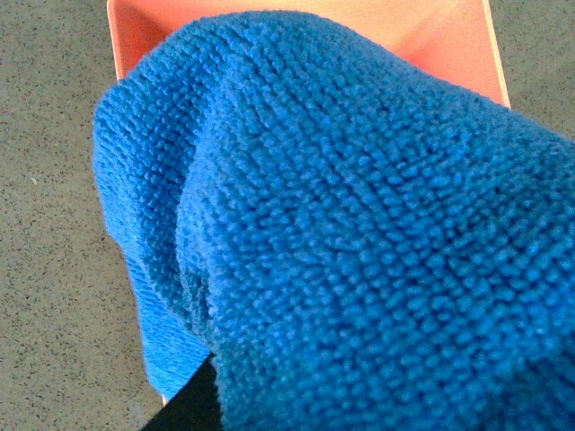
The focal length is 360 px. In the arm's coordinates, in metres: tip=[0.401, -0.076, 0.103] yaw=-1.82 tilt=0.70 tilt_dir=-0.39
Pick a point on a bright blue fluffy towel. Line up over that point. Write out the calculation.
Bright blue fluffy towel: at (350, 233)
Spot straight below the gripper: (315, 300)
Gap right in the image: about -0.002 m
Gap up in the image: about 0.014 m
Image right, in the arm's axes = (cos(yaw), sin(yaw)) = (cos(-1.82), sin(-1.82)) = (-0.247, -0.969)
Image up, in the arm's axes = (-sin(yaw), cos(yaw)) = (0.969, -0.247)
Move = gap right * image right + gap up * image up = -0.002 * (-0.247, -0.969) + 0.014 * (0.969, -0.247) = (0.014, -0.002) m
New position = tip + move = (0.401, -0.076) + (0.014, -0.002) = (0.415, -0.078) m
Distance to move = sqrt(0.014^2 + (-0.002)^2) = 0.014 m
Lined up before moving (within 0.02 m)? 0.014 < 0.02, so yes
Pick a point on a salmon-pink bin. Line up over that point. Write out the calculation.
Salmon-pink bin: at (440, 40)
Spot straight below the gripper: (315, 300)
Gap right in the image: about 0.127 m
Gap up in the image: about 0.191 m
Image right, in the arm's axes = (cos(yaw), sin(yaw)) = (cos(-1.82), sin(-1.82)) = (-0.247, -0.969)
Image up, in the arm's axes = (-sin(yaw), cos(yaw)) = (0.969, -0.247)
Move = gap right * image right + gap up * image up = 0.127 * (-0.247, -0.969) + 0.191 * (0.969, -0.247) = (0.154, -0.170) m
New position = tip + move = (0.401, -0.076) + (0.154, -0.170) = (0.555, -0.246) m
Distance to move = sqrt(0.154^2 + (-0.170)^2) = 0.229 m
Lined up before moving (within 0.02 m)? 0.229 >= 0.02, so no
